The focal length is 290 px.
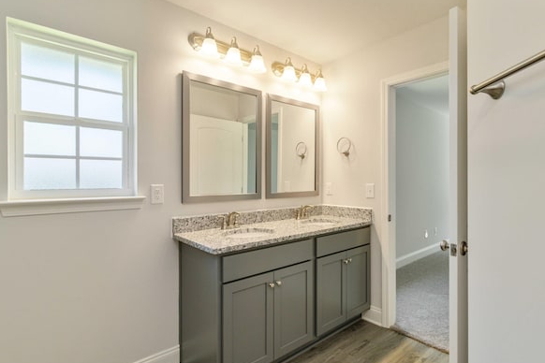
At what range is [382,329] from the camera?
93.6 inches

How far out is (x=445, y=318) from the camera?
2.48 metres

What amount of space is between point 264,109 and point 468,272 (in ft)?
6.26

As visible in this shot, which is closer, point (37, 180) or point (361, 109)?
point (37, 180)

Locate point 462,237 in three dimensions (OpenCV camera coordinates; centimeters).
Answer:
(69, 20, 103)

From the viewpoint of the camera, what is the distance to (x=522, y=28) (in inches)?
31.0

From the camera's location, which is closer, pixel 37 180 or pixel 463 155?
pixel 463 155

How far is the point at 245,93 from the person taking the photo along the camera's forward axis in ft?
7.64

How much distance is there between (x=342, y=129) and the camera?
2766 millimetres

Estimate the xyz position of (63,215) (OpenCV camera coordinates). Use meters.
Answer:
(-1.11, 0.18, 1.56)

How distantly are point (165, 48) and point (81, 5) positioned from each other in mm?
468

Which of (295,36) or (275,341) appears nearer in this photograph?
(275,341)

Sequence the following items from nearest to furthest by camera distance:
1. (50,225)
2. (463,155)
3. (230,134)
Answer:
(463,155), (50,225), (230,134)

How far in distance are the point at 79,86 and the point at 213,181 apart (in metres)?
0.98

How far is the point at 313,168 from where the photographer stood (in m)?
2.88

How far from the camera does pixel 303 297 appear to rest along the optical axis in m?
1.98

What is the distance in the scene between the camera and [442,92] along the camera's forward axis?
375cm

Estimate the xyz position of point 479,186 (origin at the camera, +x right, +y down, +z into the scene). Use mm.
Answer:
(659, 17, 906)

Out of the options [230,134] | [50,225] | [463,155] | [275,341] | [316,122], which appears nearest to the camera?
[463,155]

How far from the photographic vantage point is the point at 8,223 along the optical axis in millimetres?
1420

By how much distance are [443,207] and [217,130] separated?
15.1 feet

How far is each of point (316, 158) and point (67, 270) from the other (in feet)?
7.06

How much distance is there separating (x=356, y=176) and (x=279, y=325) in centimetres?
146
